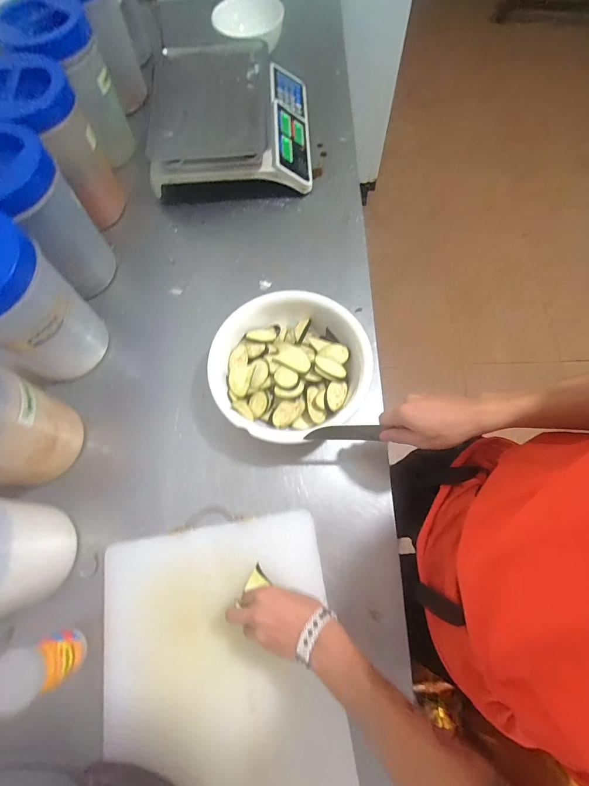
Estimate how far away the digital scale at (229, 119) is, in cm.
81.3
